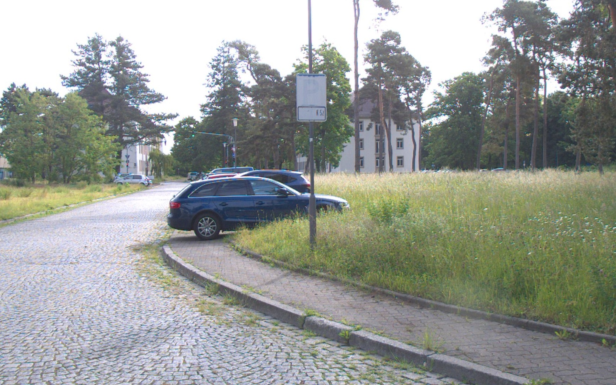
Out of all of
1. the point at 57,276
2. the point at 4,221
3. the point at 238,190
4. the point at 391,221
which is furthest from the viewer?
the point at 4,221

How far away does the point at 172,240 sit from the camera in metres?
14.8

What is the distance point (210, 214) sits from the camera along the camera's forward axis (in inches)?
577

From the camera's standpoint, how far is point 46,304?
23.8 feet

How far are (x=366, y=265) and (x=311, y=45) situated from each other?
12.1 ft

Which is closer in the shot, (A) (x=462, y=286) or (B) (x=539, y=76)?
(A) (x=462, y=286)

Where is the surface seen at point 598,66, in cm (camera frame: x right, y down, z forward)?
(1378, -573, 2905)

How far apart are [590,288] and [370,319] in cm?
218

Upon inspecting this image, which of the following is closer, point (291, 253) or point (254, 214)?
point (291, 253)

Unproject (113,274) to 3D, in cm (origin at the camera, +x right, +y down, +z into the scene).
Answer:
(-307, 123, 961)

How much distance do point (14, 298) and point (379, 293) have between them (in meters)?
4.58

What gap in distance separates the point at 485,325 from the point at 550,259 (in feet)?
5.48

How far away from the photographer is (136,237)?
15.6 meters

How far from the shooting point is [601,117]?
29895 mm

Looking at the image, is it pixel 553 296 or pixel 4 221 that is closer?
pixel 553 296

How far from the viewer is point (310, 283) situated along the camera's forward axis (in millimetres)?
8330

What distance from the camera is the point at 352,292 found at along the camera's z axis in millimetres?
7679

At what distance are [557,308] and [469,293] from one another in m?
0.98

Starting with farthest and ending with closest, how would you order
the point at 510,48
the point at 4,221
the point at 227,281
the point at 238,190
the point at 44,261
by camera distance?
the point at 510,48
the point at 4,221
the point at 238,190
the point at 44,261
the point at 227,281

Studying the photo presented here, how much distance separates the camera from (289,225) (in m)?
12.6

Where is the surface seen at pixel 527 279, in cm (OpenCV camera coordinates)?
(242, 92, 679)

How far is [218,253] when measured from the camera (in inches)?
458

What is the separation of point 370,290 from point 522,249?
187cm
